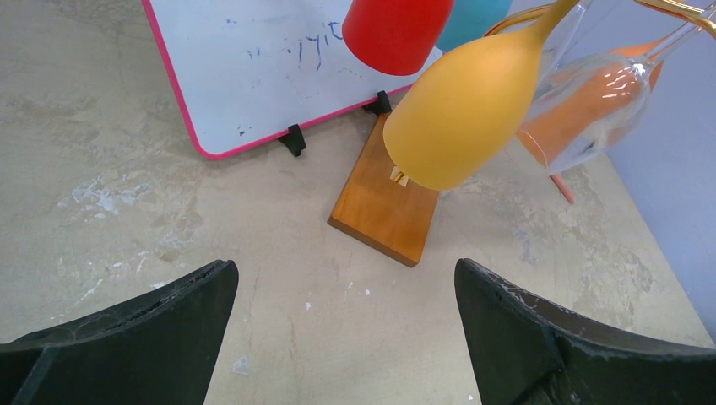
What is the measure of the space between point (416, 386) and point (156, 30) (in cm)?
42.5

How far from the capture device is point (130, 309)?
0.294 ft

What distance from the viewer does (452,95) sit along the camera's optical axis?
220 millimetres

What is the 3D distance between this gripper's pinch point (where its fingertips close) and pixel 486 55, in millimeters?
150

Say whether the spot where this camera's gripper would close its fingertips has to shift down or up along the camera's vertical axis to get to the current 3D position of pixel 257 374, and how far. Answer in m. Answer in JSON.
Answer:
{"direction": "down", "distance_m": 0.131}

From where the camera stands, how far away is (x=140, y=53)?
0.439 m

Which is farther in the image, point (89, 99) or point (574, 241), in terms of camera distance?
point (574, 241)

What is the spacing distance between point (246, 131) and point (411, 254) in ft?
0.781

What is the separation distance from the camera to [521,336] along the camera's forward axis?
0.087m

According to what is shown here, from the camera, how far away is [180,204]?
1.237 feet

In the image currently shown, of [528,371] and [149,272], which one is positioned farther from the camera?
[149,272]

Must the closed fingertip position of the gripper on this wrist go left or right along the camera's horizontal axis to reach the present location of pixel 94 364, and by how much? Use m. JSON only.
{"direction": "left", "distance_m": 0.044}

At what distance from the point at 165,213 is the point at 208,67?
0.152 metres

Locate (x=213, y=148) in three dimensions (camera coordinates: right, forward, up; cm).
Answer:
(-16.0, 38.5, 6.1)

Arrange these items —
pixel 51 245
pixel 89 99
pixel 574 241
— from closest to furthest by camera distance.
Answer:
pixel 51 245
pixel 89 99
pixel 574 241

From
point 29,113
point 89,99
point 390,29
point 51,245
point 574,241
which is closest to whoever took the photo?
point 390,29

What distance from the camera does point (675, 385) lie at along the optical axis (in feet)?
0.157

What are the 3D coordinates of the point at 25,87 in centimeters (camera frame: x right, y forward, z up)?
(-34.8, 37.0, 12.2)

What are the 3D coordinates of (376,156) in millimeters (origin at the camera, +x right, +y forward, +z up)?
(18, 485, 66)

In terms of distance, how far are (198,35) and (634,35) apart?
2.816ft

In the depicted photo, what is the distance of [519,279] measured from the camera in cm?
51.2

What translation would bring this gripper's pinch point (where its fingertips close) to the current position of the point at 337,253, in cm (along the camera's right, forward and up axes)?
(-2.2, 27.3, -3.0)

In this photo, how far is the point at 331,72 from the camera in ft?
1.477

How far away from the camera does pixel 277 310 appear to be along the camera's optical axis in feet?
1.205

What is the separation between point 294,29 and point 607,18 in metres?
0.774

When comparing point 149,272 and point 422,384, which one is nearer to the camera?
point 149,272

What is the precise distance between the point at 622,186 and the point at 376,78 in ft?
1.899
